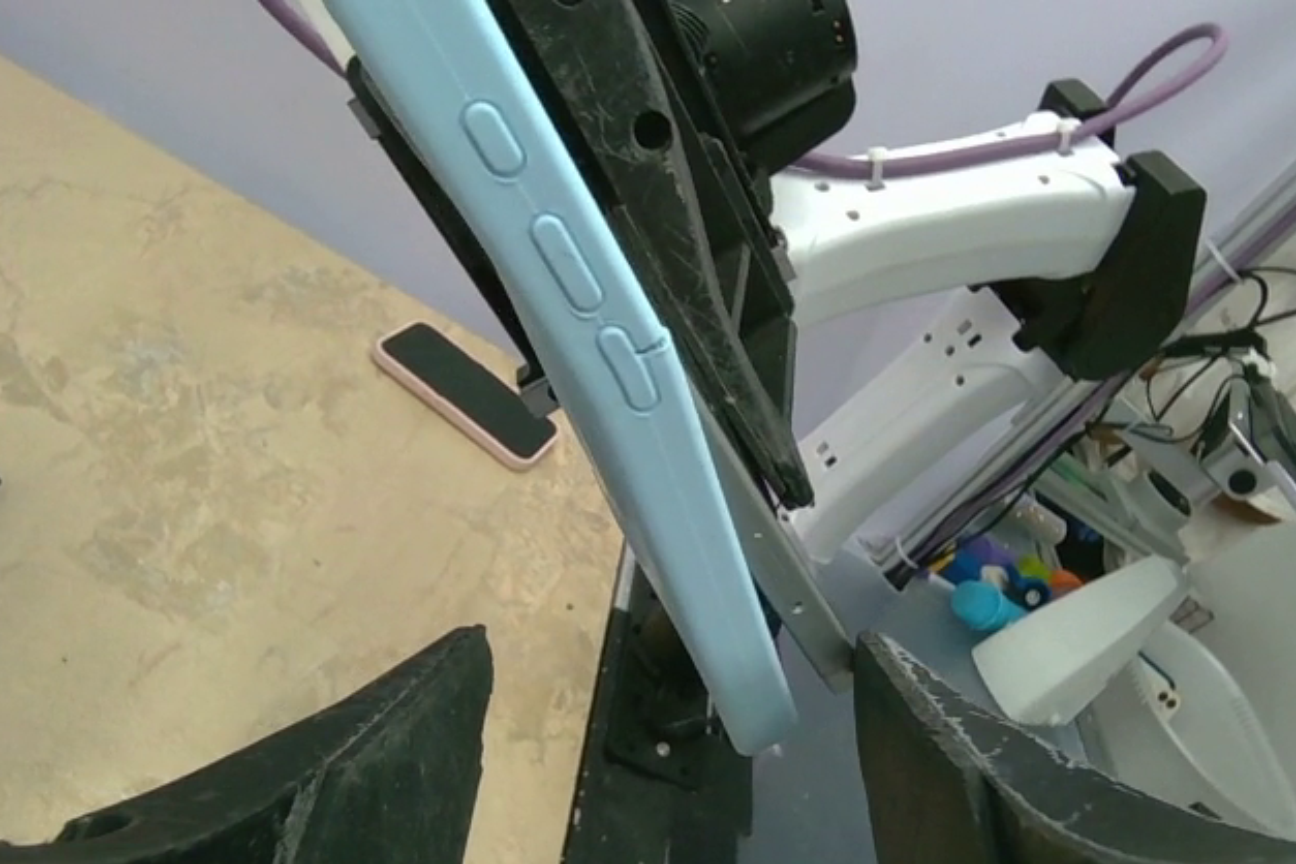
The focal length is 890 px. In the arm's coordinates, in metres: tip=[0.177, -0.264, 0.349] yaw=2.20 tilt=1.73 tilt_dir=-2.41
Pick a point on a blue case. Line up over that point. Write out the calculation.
Blue case: pixel (433, 50)
Going straight down, the gripper lands: below the picture
Offset right in the picture ≈ -0.066 m
Offset up in the picture ≈ -0.014 m (as if seen from straight overhead; perspective puts the point's pixel above the landing spot)
Picture right, in the arm's axes = (cos(yaw), sin(yaw)) = (cos(2.20), sin(2.20)) = (-0.589, 0.808)
Picture up, in the arm's axes = (-sin(yaw), cos(yaw)) = (-0.808, -0.589)
Move = offset right × picture right + offset up × picture up = -0.066 × (-0.589, 0.808) + (-0.014) × (-0.808, -0.589) = (0.050, -0.045) m
New position = tip + move = (0.177, -0.264) + (0.050, -0.045) = (0.227, -0.309) m
Distance to move = √(0.050² + (-0.045)²) = 0.067 m
Lined up before moving (within 0.02 m)? 0.067 ≥ 0.02, so no
